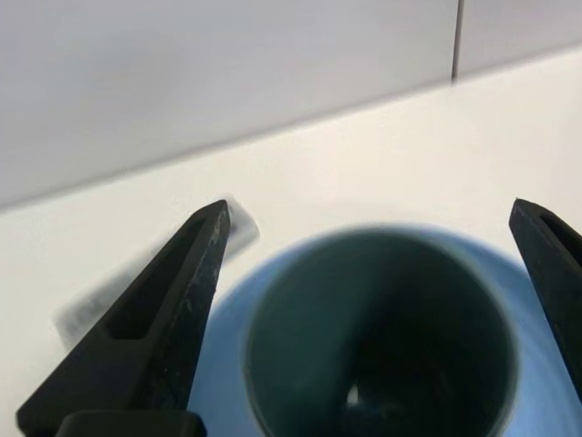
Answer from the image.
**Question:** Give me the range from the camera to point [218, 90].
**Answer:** 30.8 centimetres

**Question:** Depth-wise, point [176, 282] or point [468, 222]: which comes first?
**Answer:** point [176, 282]

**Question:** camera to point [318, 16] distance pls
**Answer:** 27.8 centimetres

